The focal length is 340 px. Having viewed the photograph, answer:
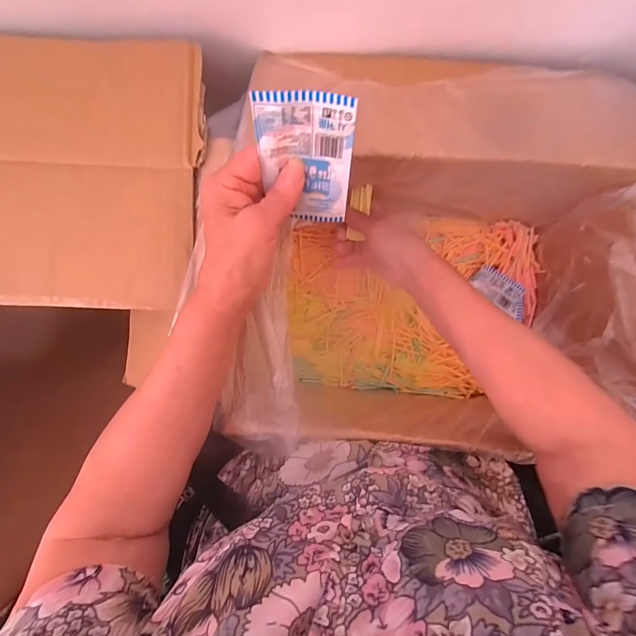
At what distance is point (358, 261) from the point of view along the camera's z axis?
16.98 inches

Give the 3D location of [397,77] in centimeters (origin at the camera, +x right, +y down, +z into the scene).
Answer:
(7.5, -22.5, 31.9)

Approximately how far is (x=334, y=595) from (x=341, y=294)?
36.1 centimetres

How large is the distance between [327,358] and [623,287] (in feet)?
1.129

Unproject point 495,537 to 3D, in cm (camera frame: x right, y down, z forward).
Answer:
(10.8, 13.2, 20.2)

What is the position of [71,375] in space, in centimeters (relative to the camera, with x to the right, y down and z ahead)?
(-40.7, 9.5, 58.0)

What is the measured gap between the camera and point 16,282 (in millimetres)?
315

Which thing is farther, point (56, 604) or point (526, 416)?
point (526, 416)

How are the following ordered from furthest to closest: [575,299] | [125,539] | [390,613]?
1. [575,299]
2. [125,539]
3. [390,613]

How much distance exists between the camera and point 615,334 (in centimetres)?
32.1

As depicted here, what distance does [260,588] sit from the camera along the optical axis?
19.1cm

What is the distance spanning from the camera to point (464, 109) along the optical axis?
30.5 centimetres

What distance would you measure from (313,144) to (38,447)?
608mm

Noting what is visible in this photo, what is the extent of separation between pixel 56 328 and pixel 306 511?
1.670 ft

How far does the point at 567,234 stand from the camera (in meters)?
0.401

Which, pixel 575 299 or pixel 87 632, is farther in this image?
pixel 575 299

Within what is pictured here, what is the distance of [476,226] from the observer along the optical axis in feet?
1.649

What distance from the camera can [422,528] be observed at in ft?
0.692

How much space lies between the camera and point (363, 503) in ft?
0.777

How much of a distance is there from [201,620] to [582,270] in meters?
0.470

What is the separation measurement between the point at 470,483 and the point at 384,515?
12.4 centimetres

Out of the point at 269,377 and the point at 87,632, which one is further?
the point at 269,377

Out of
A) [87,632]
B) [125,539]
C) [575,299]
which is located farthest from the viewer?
[575,299]
